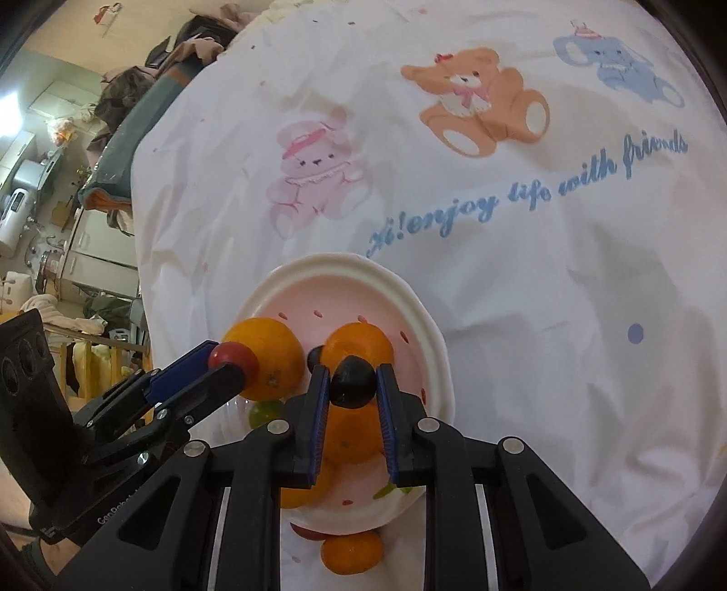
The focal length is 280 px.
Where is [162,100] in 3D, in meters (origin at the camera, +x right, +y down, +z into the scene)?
(-0.460, -0.490, 0.426)

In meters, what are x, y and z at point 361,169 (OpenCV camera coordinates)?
(0.008, -0.109, 0.212)

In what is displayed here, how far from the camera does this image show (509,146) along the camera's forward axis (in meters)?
0.145

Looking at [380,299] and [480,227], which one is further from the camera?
[380,299]

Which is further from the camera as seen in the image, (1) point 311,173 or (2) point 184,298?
(2) point 184,298

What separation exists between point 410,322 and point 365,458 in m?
0.084

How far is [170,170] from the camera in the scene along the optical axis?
14.24 inches

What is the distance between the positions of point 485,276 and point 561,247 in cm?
5.0

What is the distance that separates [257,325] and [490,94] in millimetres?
247

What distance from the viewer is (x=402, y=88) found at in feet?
0.616

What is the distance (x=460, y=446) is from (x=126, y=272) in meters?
2.718

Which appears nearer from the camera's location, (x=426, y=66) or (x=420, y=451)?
(x=420, y=451)

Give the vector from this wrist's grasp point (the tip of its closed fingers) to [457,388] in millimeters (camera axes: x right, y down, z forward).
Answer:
(56, 10, 11)

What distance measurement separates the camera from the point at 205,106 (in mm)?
407

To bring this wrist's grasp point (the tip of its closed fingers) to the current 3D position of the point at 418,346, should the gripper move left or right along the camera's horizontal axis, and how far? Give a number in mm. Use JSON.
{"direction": "right", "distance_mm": 36}

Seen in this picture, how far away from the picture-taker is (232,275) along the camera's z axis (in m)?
0.260

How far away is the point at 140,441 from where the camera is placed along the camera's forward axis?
8.6cm

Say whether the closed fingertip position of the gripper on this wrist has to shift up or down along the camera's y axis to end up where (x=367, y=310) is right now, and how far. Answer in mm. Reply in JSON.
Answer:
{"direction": "up", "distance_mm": 31}

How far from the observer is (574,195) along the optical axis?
0.118 metres

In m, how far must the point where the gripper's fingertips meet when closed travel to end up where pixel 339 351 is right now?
0.034

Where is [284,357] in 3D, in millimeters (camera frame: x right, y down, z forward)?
(-46, 37, 184)

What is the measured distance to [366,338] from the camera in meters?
0.159

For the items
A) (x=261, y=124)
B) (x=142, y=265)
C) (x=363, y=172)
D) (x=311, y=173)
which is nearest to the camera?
(x=363, y=172)

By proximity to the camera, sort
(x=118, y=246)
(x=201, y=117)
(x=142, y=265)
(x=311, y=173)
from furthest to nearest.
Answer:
(x=118, y=246), (x=201, y=117), (x=142, y=265), (x=311, y=173)

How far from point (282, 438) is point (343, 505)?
0.125 metres

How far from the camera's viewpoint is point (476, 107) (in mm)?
157

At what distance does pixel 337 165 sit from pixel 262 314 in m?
0.147
